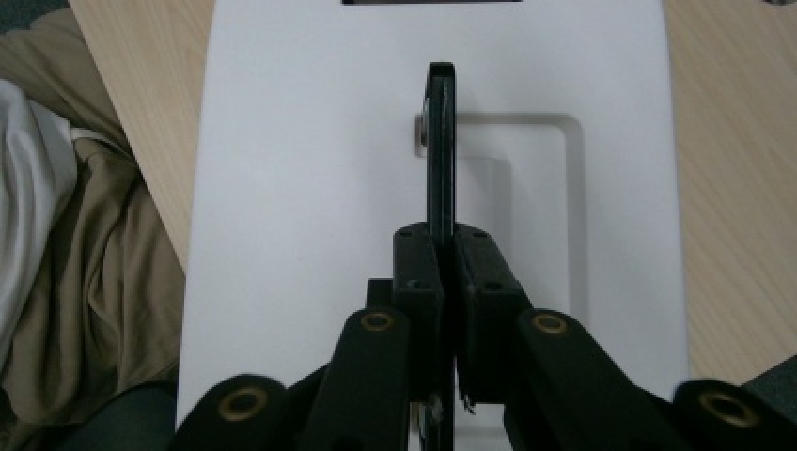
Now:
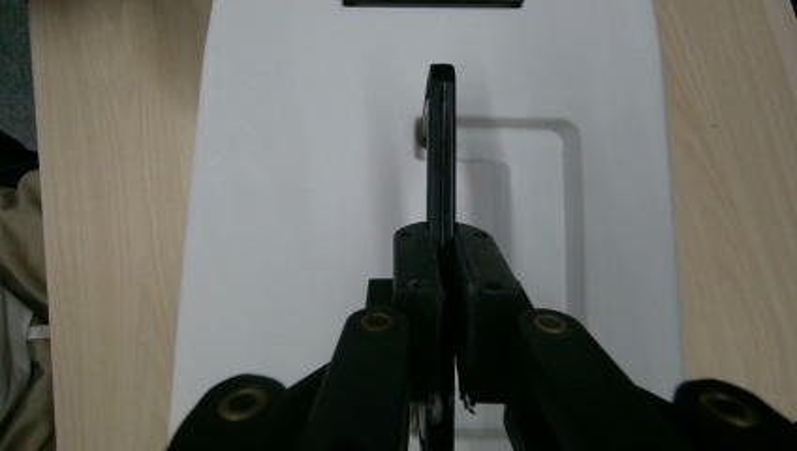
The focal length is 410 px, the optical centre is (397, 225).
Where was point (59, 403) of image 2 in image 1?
[122, 111]
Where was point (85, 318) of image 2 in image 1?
[124, 40]
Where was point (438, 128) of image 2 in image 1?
moved
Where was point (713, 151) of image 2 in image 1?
out of view
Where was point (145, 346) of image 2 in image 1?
[186, 46]
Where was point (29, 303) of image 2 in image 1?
[61, 115]
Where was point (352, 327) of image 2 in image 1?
on the gripper
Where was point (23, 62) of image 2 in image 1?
out of view
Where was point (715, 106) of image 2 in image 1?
out of view
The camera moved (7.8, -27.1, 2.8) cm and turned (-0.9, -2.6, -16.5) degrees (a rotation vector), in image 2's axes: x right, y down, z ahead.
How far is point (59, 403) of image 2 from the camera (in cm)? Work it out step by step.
In image 1: (122, 111)
Lens distortion: small
Corrected for the turn = (122, 111) rotated by (0.9, 2.6, 16.5) degrees = (190, 38)
Parallax in y = 38 - 403 = -365 px
Pixels from centre = 38 - 225 = -187 px
Depth = (focal length * move down - pixels from centre * move ahead) / parallax = (410 * (-27.1) - (-187) * 2.8) / (-365) = (-11111 - (-523.6)) / (-365) = -10587.4 / (-365) = 29.0 cm
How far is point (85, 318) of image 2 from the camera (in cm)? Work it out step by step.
In image 1: (124, 40)
Lens distortion: small
Corrected for the turn = (124, 40) rotated by (0.9, 2.6, 16.5) degrees = (210, -29)
Parallax in y = -29 - 318 = -347 px
Pixels from centre = -29 - 225 = -254 px
Depth = (focal length * move down - pixels from centre * move ahead) / parallax = (410 * (-27.1) - (-254) * 2.8) / (-347) = (-11111 - (-711.2)) / (-347) = -10399.8 / (-347) = 30.0 cm
